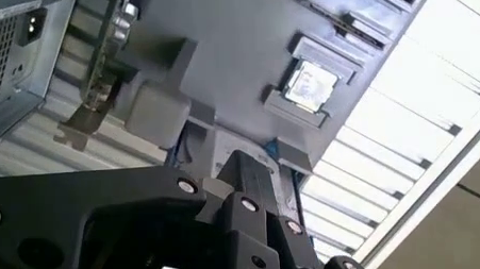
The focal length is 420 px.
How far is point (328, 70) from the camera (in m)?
0.332
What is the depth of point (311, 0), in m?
0.313
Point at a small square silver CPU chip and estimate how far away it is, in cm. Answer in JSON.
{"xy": [311, 83], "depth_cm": 33.6}
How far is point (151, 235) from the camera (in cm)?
10.5
